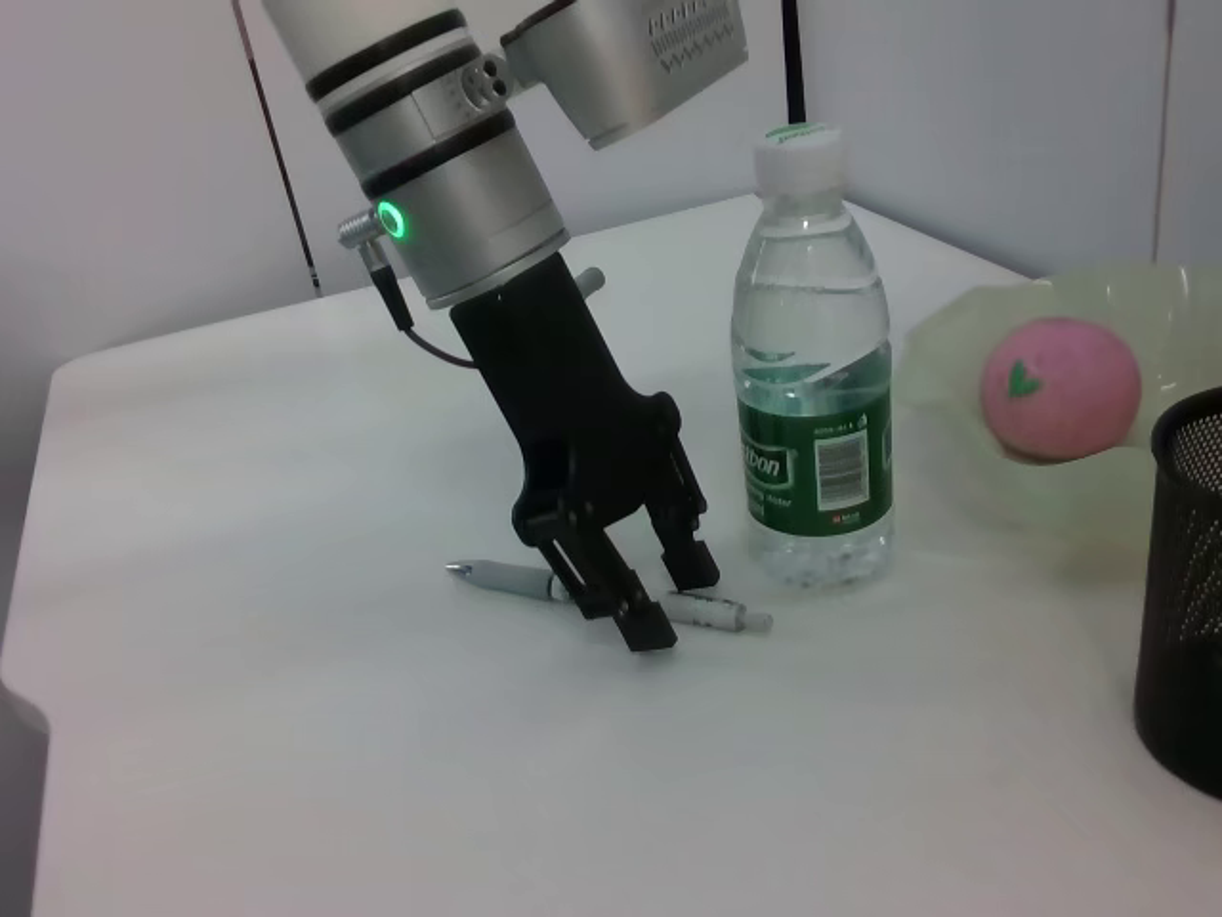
- In this image, which is closer: the bottle or the pen?
- The bottle, by the look of it.
- Can the hand, opened 5 inches, get around the bottle?
- Yes
- Please tell me how long the bottle is.
- It measures roughly 7 inches.
- How far does the camera sit from the pink peach?
- It's about 20 inches away.
- If you measured straight from the pink peach at pixel (1060, 388) to the bottle at pixel (816, 383) with a ruler, what would you get?
- I get 6 inches.
